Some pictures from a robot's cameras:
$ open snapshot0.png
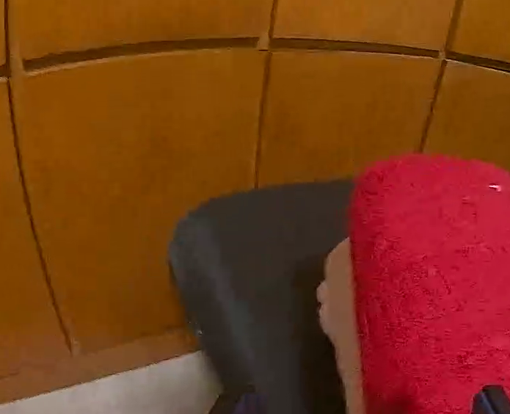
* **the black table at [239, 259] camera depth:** 51.0 centimeters.
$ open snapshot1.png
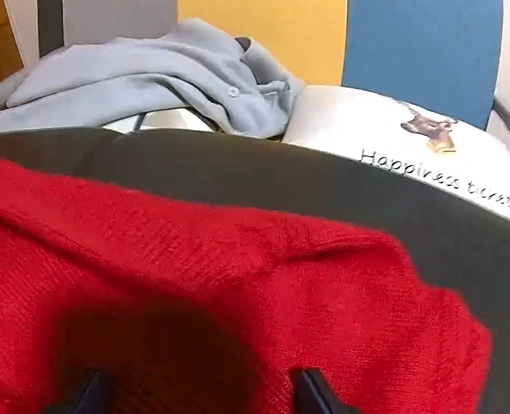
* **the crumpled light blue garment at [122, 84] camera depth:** 52.2 centimeters.
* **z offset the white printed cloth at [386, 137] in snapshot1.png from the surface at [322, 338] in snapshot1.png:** 35.3 centimeters.
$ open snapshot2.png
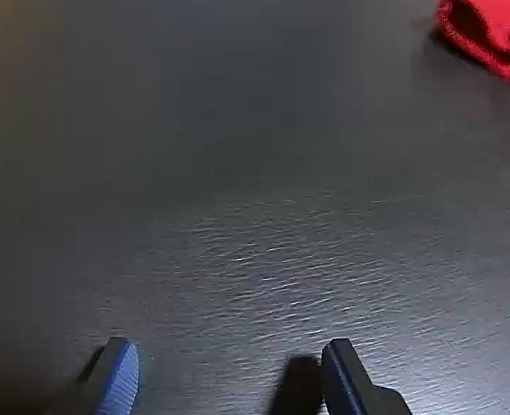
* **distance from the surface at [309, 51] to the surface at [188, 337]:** 16.8 centimeters.
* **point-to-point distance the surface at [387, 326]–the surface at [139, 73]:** 15.8 centimeters.
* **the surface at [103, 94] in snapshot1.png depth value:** 51.7 centimeters.
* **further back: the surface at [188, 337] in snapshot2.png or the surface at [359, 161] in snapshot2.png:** The surface at [359, 161] in snapshot2.png.
